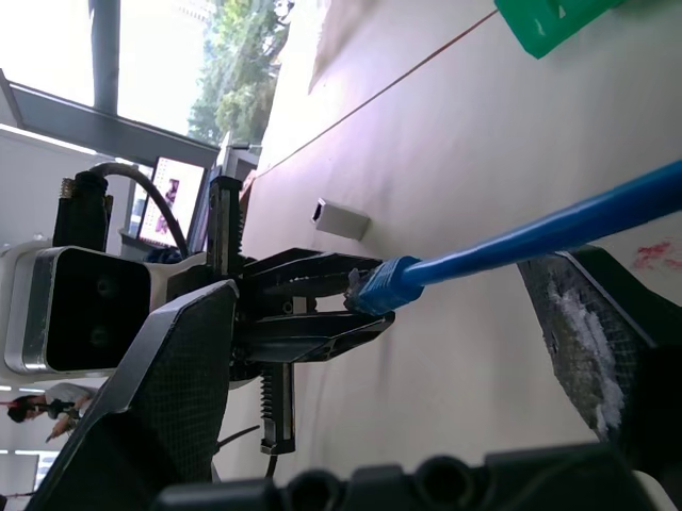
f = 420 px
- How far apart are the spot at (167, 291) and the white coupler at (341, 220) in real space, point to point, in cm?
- 14.7 cm
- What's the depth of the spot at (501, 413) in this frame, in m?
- 0.157 m
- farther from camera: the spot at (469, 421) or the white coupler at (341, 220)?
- The white coupler at (341, 220)
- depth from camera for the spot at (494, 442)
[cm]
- 15.6 cm
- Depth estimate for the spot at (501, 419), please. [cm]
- 15.6 cm
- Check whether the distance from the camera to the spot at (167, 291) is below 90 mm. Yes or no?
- No
